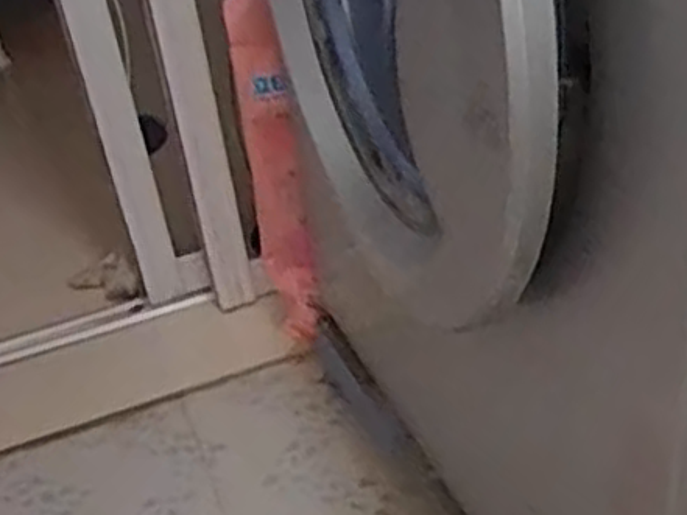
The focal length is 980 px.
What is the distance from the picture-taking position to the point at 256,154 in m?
1.090

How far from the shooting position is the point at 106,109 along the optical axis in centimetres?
114.6

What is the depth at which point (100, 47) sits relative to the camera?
112.0 cm

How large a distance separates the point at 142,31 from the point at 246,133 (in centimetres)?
18.1

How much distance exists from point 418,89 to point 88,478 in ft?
2.249

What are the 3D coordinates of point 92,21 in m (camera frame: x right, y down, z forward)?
(-0.279, -0.263, 1.101)

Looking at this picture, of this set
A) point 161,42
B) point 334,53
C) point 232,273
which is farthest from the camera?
point 232,273

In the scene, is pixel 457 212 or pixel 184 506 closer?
pixel 457 212

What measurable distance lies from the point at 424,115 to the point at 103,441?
2.238 ft

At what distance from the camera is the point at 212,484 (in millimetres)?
998

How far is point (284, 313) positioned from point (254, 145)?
211mm

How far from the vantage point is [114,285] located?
4.225 feet

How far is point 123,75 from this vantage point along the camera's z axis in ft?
3.804

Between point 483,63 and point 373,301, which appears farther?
point 373,301

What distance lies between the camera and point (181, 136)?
1165 mm

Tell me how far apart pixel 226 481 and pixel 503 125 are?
2.161 ft

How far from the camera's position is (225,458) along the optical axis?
1029 millimetres

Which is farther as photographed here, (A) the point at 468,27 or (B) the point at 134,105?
(B) the point at 134,105

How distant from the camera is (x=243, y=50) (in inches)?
38.44

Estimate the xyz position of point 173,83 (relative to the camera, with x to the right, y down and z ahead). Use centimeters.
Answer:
(-19.4, -19.9, 113.0)

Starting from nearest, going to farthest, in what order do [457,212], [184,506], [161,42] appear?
[457,212] → [184,506] → [161,42]

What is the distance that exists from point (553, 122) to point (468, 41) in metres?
0.053

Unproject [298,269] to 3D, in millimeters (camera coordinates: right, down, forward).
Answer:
(-52, 14, 1132)
